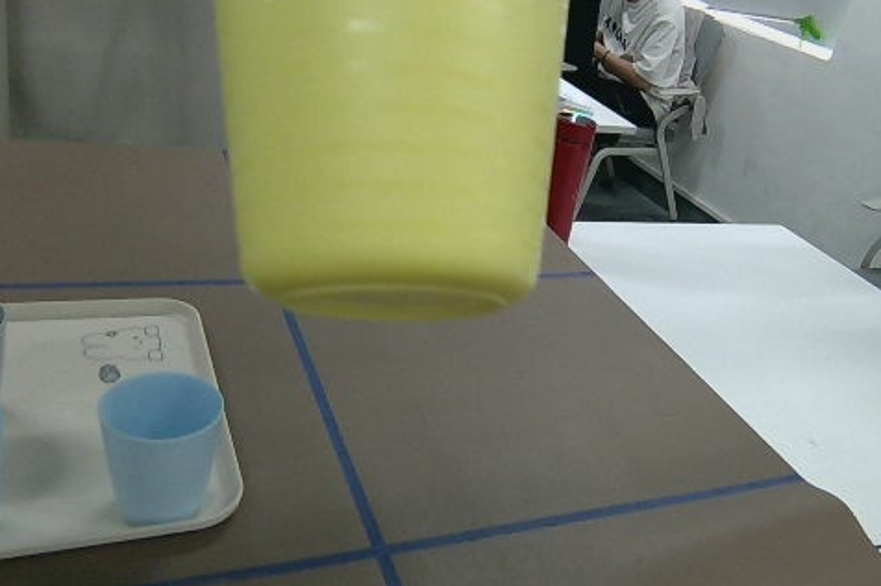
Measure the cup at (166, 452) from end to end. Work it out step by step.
Physical span ≈ 9.8 cm
Edges: (156, 374), (175, 519)
Span in the image = √((175 − 156)² + (519 − 374)²) = 146 px
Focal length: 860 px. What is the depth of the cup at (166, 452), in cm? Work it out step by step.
Distance from the camera = focal length × physical span / span in the image = 860 × 9.8 / 146 = 57.7 cm
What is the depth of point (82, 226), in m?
0.932
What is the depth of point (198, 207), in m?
1.034
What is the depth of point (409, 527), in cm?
62.6
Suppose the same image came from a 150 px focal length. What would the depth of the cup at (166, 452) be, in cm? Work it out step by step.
Distance from the camera = focal length × physical span / span in the image = 150 × 9.8 / 146 = 10.1 cm
